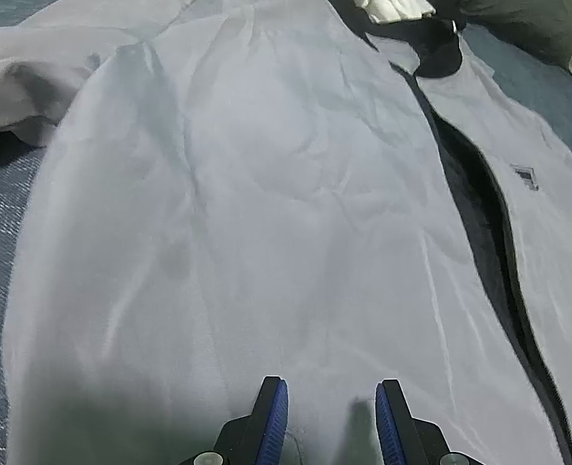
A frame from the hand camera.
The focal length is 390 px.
Query: What depth does the camera see the small dark badge at x=524, y=176 at in cm?
Result: 29
Query: Depth comparison between the light grey zip jacket at x=235, y=186 and point x=157, y=376: which is farther?
Result: light grey zip jacket at x=235, y=186
Query: How far into the scene is point x=133, y=98, counting from the camera in cm?
Result: 16
Query: How do point x=549, y=347 and point x=171, y=31 compare, which is closer to the camera?
Result: point x=549, y=347
